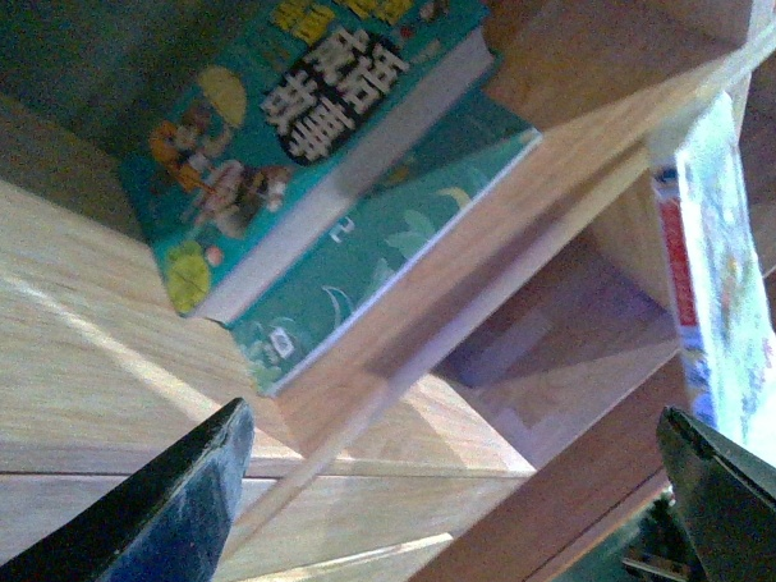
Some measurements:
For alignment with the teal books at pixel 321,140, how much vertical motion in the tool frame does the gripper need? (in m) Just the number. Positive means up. 0.008
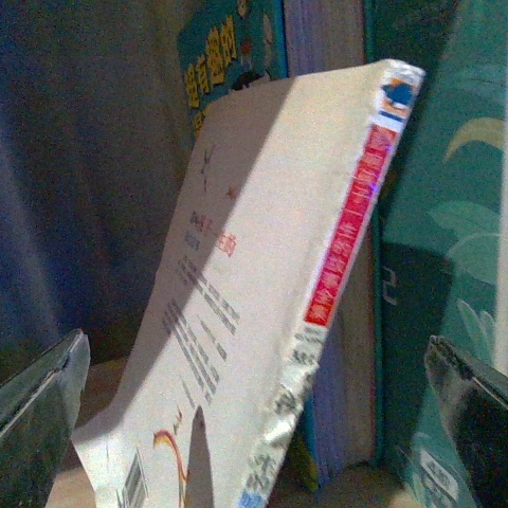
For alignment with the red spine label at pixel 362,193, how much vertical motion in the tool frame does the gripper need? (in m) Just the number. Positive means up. 0.035
